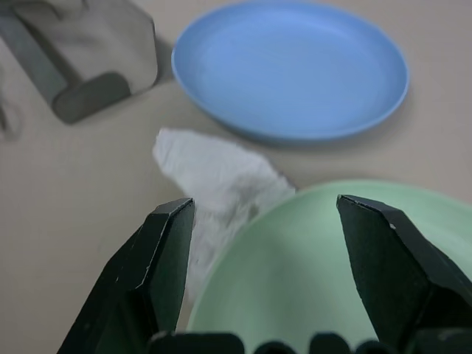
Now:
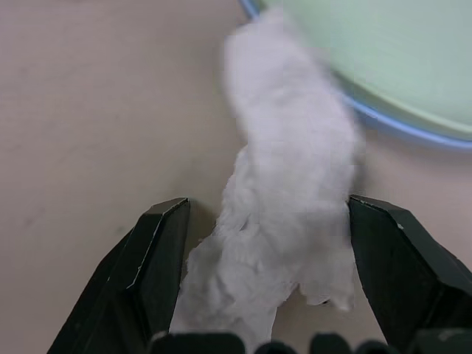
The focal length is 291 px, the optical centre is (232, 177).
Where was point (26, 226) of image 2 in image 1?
[91, 246]
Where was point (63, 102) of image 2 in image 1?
[94, 175]
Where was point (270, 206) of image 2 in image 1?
[222, 185]
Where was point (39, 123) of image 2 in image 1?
[83, 190]
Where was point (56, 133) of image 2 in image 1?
[94, 193]
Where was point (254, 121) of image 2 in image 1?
[202, 148]
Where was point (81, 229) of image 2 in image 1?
[123, 238]
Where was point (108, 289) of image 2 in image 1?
on the gripper
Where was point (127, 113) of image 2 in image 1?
[133, 170]
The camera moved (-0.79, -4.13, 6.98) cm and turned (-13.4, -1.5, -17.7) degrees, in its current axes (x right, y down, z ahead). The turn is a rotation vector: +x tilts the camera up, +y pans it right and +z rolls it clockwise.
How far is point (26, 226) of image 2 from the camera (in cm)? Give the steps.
Same point in image 1: (91, 246)
Lens distortion: small
Without the rotation = (91, 246) rotated by (13.4, 1.5, 17.7) degrees = (98, 134)
Disparity in y = 134 − 226 = -92 px
Pixels from centre = 134 − 177 = -43 px
Depth = (focal length × move down − pixels from centre × move ahead) / disparity = (291 × (-4.13) − (-43) × 6.98) / (-92) = (-1201.83 − (-300.14)) / (-92) = -901.69 / (-92) = 9.8 cm
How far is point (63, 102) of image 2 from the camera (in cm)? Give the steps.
Same point in image 1: (94, 175)
Lens distortion: small
Without the rotation = (94, 175) rotated by (13.4, 1.5, 17.7) degrees = (115, 64)
Disparity in x = 115 − 63 = 52 px
Pixels from centre = 115 − 232 = -117 px
Depth = (focal length × move right − pixels from centre × move ahead) / disparity = (291 × (-0.79) − (-117) × 6.98) / 52 = (-229.89 − (-816.66)) / 52 = 586.77 / 52 = 11.3 cm
